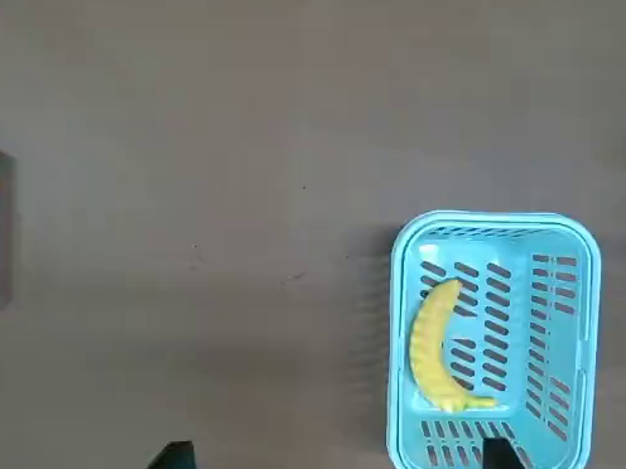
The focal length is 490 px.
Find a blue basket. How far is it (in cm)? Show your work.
Position in the image: (494, 226)
Edge pixels: (388, 350), (596, 353)
Size in the image = sqrt((596 - 388)**2 + (353 - 350)**2) = 208 px
Physical size ~ 20.0 cm
Depth = focal length * physical size / size in the image = 490 * 20.0 / 208 = 47.1 cm
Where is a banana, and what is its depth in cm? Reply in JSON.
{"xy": [438, 346], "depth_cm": 60.8}
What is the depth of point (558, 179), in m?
0.61
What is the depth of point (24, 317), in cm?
61.5
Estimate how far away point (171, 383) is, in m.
0.62
